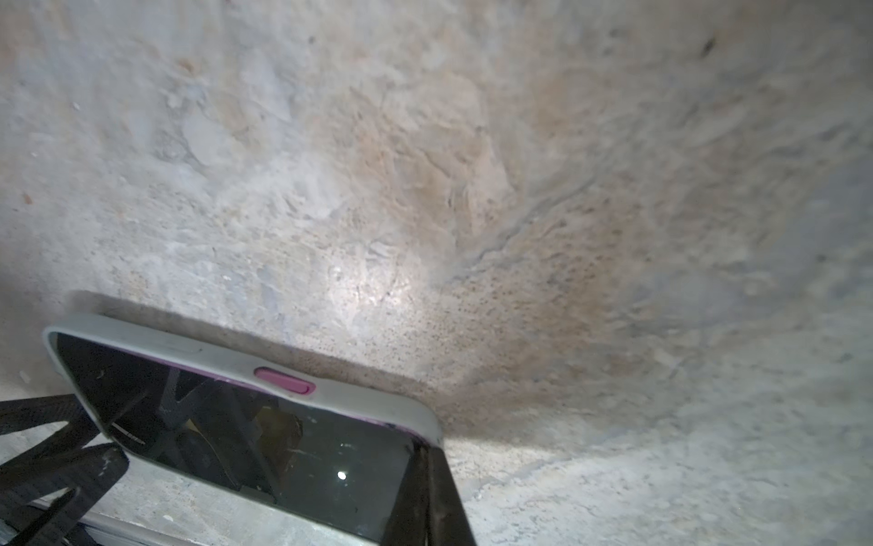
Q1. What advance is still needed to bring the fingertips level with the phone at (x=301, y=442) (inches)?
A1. 0.6

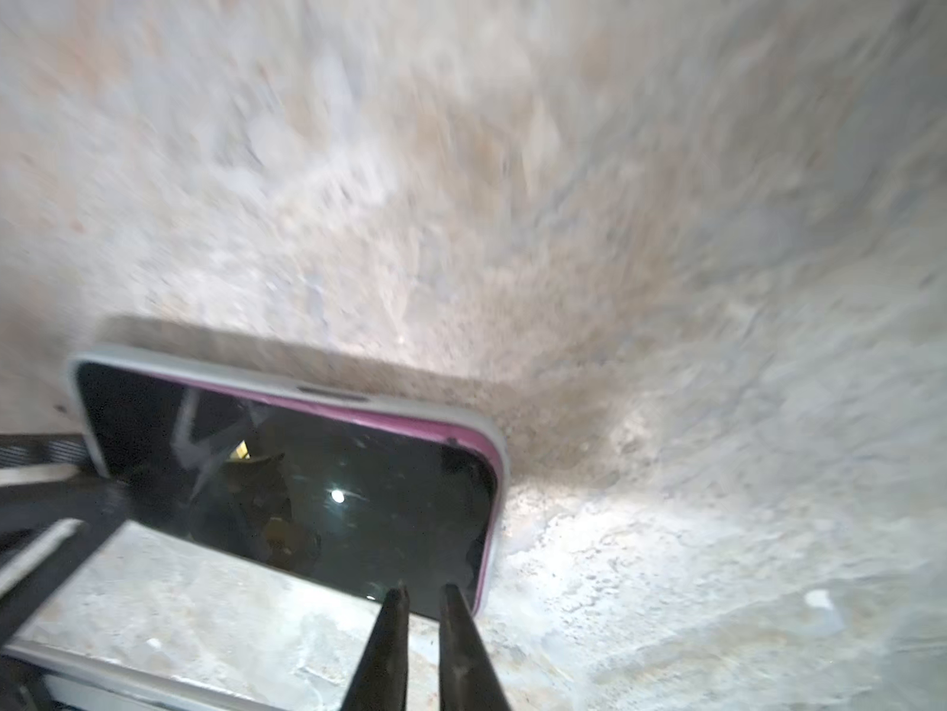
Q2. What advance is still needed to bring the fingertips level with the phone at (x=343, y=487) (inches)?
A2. 1.4

